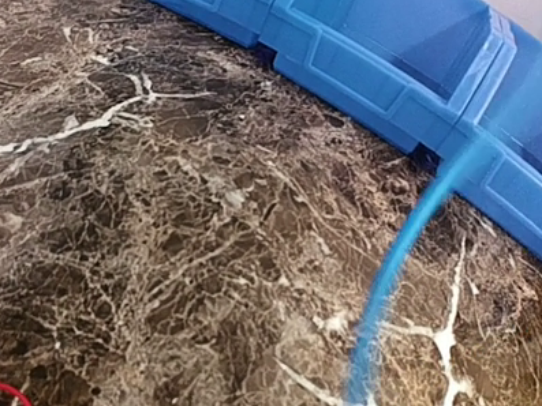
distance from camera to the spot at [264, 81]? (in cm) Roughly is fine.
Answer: 34 centimeters
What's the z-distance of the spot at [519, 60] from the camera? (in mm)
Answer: 451 millimeters
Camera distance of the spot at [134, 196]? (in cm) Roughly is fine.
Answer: 21 centimeters
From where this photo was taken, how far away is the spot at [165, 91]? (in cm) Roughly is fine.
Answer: 28 centimeters
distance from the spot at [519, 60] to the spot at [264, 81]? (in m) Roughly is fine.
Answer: 0.31 meters
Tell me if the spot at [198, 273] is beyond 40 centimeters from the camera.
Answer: no
